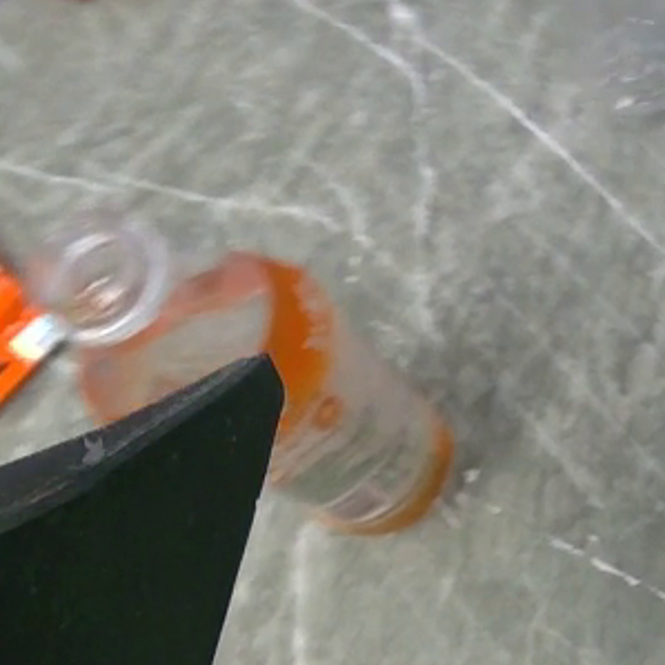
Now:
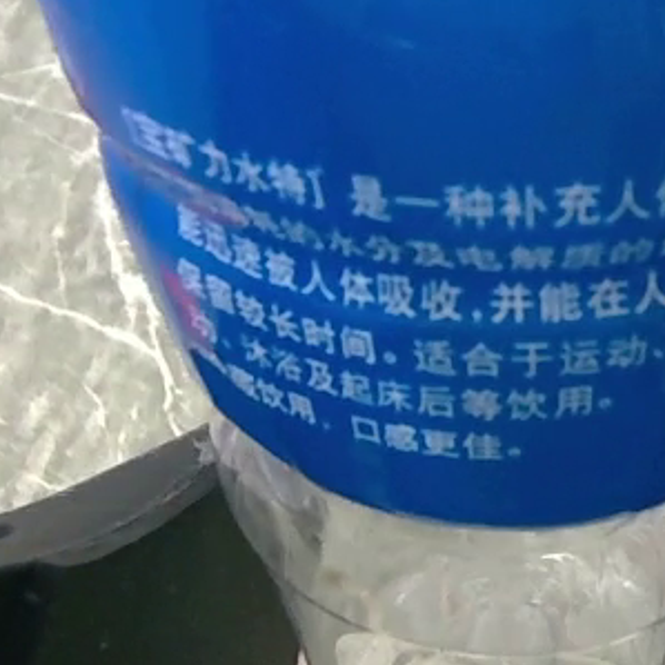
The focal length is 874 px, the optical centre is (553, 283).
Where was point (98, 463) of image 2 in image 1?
[351, 159]
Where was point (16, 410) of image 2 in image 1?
[292, 98]
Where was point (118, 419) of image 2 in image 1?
[374, 122]
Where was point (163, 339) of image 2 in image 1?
[421, 64]
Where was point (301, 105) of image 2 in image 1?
out of view
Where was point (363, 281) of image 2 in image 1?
out of view
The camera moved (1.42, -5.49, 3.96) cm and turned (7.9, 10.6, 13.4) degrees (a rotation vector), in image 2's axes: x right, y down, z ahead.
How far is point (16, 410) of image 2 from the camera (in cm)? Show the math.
Match in image 1: (292, 98)
Lens distortion: too large to triangulate
Depth ≈ 43.0 cm
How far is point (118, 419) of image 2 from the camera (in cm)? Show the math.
Match in image 1: (374, 122)
Lens distortion: small
Corrected for the turn = (374, 122) rotated by (-7.9, -10.6, -13.4) degrees = (181, 305)
Disparity in y = 305 − 419 = -114 px
Pixels from centre = 305 − 283 = 22 px
Depth = (focal length × move down − pixels from centre × move ahead) ÷ disparity = (874 × (-5.49) − 22 × 3.96) ÷ (-114) = (-4798.26 − 87.12) ÷ (-114) = -4885.38 ÷ (-114) = 42.9 cm
